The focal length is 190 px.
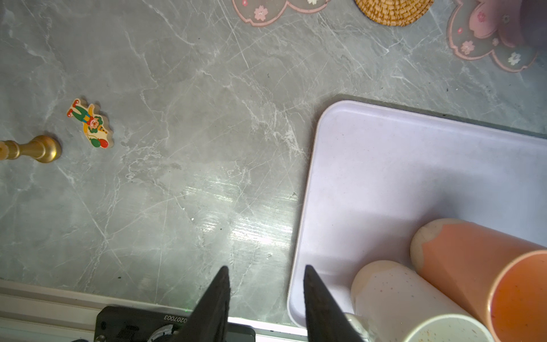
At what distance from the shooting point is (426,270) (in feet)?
0.704

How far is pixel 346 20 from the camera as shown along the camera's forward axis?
0.738ft

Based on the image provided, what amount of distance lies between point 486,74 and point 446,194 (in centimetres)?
14.7

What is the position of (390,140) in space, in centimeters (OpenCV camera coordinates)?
(15.2, -3.2, 23.7)

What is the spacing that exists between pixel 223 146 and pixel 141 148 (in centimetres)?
9.7

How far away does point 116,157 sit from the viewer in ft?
0.746

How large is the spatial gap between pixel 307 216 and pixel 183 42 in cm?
24.1

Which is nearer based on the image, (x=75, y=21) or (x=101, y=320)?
(x=75, y=21)

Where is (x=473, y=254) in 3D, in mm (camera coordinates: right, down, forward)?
(193, 75, 179)

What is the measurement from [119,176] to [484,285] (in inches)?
14.82

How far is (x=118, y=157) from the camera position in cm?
22.8

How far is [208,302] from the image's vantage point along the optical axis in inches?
2.80

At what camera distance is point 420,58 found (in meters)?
0.233

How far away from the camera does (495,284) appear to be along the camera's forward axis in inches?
6.16

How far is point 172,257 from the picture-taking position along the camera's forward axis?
9.48 inches
